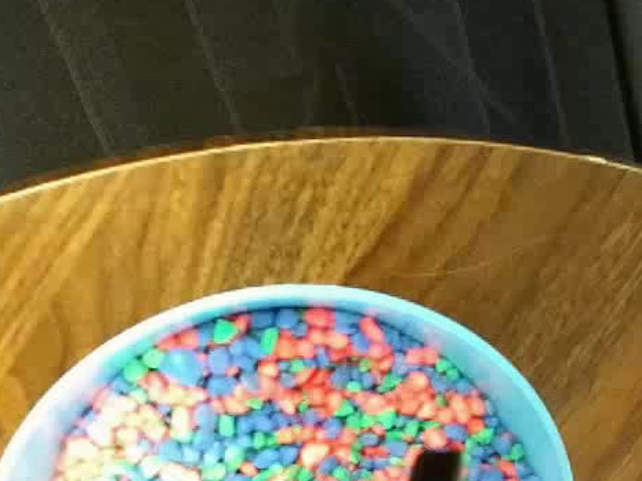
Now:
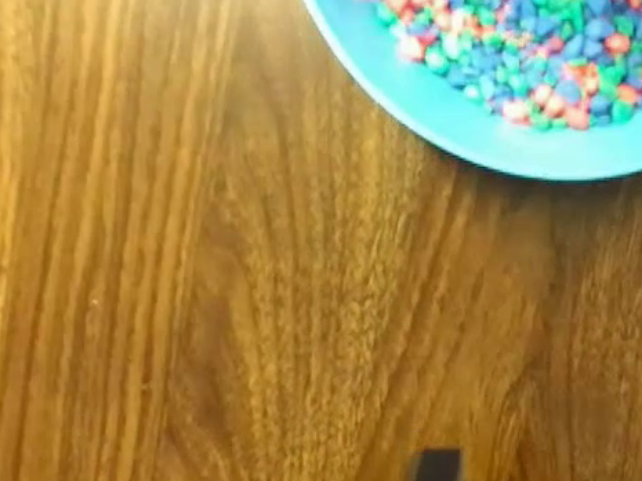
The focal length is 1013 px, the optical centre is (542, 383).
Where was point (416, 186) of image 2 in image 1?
out of view
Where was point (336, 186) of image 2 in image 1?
out of view
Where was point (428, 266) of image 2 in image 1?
out of view
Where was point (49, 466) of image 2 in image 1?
out of view
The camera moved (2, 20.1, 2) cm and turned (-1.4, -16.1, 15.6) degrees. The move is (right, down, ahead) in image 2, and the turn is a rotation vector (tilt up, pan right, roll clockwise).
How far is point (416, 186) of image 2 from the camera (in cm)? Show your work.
In image 1: out of view, so can't triangulate
Depth by eye ≈ 38.5 cm
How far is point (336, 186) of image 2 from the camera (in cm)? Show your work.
In image 1: out of view, so can't triangulate
Depth by eye ≈ 38.1 cm
